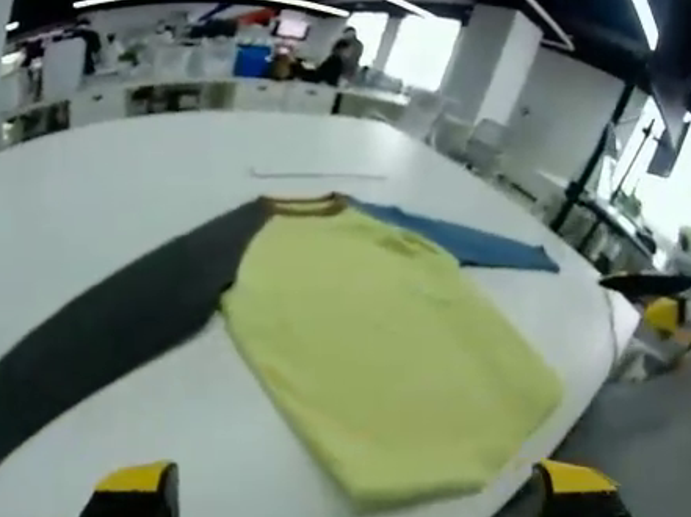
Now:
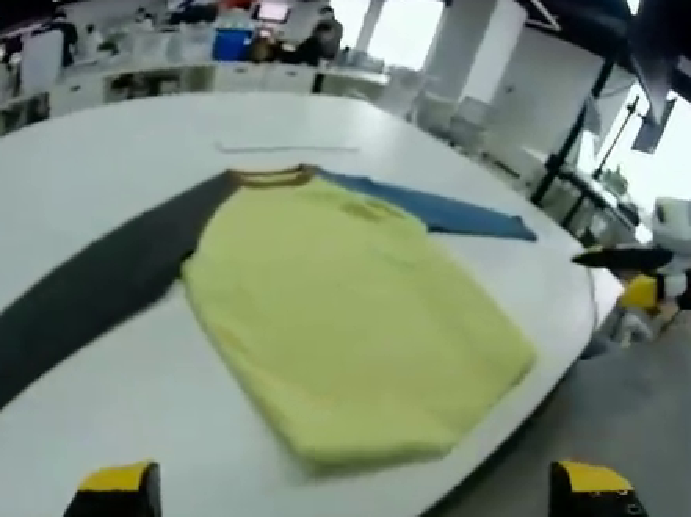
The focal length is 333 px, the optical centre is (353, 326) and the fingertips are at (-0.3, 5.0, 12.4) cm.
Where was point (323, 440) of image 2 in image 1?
[366, 479]
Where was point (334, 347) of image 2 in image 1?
[375, 385]
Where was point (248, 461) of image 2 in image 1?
[290, 497]
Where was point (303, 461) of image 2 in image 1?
[347, 500]
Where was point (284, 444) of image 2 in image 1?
[329, 483]
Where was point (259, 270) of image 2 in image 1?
[300, 305]
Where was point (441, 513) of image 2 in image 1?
out of view
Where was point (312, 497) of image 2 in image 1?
out of view
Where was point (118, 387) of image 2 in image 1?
[157, 422]
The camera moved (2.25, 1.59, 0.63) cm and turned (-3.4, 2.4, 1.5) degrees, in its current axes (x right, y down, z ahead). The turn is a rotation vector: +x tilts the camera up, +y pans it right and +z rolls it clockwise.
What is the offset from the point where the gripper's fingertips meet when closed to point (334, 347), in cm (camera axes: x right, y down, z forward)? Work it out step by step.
In image 1: (375, 385)
Lens distortion: small
Without the rotation = (375, 385) rotated by (3.4, -2.4, -1.5) degrees = (362, 364)
Disparity in x = 362 − 334 = 28 px
Pixels from centre = 362 − 353 = 9 px
Depth = (focal length × move right − pixels from centre × move ahead) ÷ disparity = (333 × 2.25 − 9 × 0.63) ÷ 28 = (749.25 − 5.67) ÷ 28 = 743.58 ÷ 28 = 26.6 cm
Right of the camera = (x − centre x) × depth ÷ focal length = (334 − 353) × 26.6 ÷ 333 = -1.5 cm
Down from the camera = (y − centre y) × depth ÷ focal length = (347 − 326) × 26.6 ÷ 333 = 1.7 cm
From the fingertips = (right, down, depth) − fingertips = (-1.5, 1.7, 26.6) − (-0.3, 5.0, 12.4) = (-1.2, -3.3, 14.2) cm
Between the fingers? no
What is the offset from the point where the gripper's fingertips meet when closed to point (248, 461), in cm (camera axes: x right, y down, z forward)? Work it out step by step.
In image 1: (290, 497)
Lens distortion: too large to triangulate
Estimated depth ≈ 18.7 cm
Right of the camera ≈ -6.5 cm
Down from the camera ≈ 8.3 cm
From the fingertips = (right, down, depth) − fingertips = (-6.5, 8.3, 18.7) − (-0.3, 5.0, 12.4) = (-6.2, 3.3, 6.3) cm
Between the fingers? no
